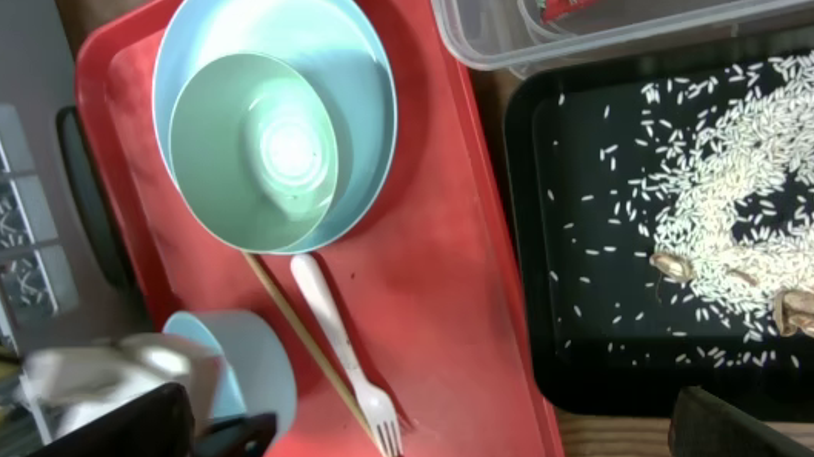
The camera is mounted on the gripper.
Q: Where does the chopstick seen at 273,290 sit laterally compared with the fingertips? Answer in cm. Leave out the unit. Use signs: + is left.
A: +11.7
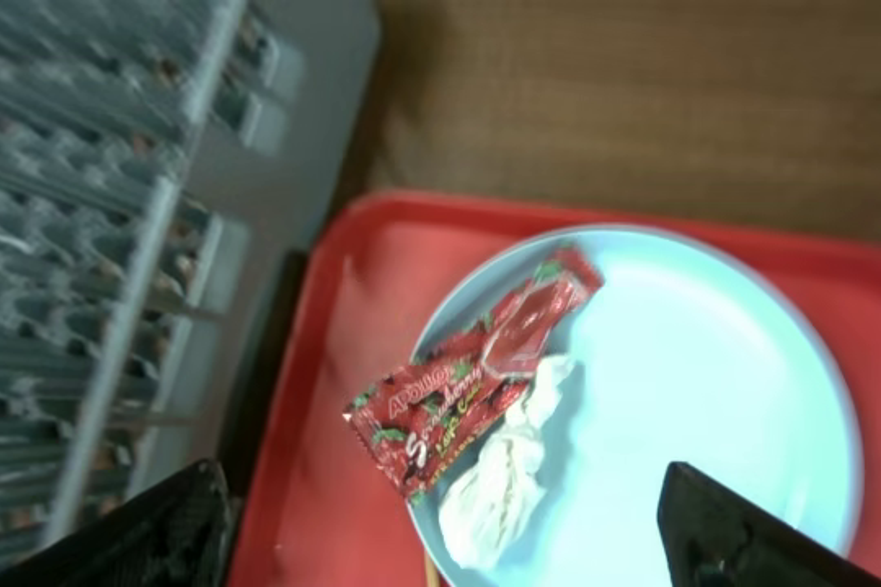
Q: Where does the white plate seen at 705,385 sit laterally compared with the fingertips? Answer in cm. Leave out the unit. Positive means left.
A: -11.5
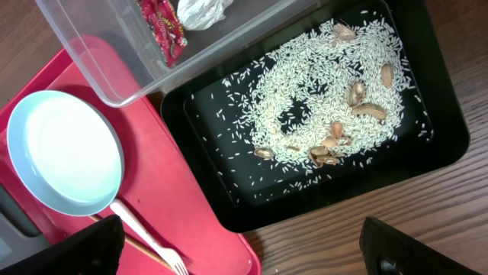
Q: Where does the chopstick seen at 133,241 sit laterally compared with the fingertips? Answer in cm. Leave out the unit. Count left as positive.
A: +16.7
